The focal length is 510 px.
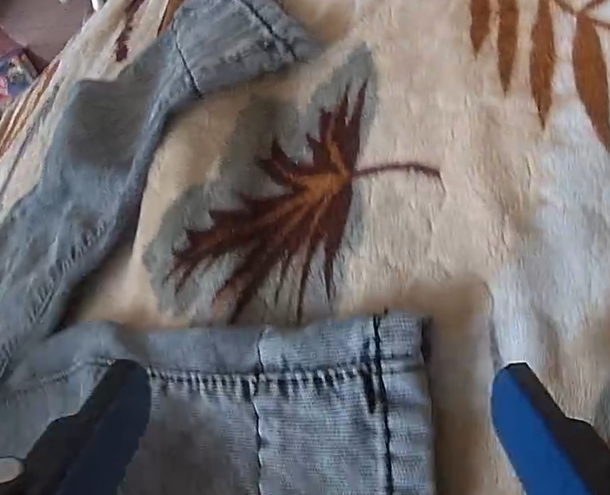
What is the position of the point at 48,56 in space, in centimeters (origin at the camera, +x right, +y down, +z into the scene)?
(-38.5, -28.1, 65.7)

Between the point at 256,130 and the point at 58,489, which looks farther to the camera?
the point at 256,130

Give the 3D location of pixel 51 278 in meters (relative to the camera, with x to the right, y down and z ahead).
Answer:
(-0.152, 0.020, 0.281)

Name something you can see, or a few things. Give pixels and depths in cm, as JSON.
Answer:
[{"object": "blanket", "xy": [597, 104], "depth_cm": 14.4}]

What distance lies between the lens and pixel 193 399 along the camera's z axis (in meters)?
0.183

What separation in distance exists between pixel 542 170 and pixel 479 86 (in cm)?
4.5

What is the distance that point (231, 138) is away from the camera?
0.235 m

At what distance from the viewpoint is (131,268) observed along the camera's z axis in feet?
0.850

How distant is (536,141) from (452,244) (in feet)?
0.148

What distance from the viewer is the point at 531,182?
0.152 metres

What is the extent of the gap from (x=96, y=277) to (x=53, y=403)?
0.078 m

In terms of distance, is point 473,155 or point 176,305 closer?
point 473,155

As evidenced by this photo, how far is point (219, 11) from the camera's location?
0.311m

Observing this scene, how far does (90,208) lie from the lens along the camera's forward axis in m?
0.291

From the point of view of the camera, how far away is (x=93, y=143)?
0.301m

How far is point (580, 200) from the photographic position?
0.140 metres

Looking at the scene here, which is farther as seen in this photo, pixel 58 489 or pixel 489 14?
pixel 489 14

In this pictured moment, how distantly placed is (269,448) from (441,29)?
0.581ft
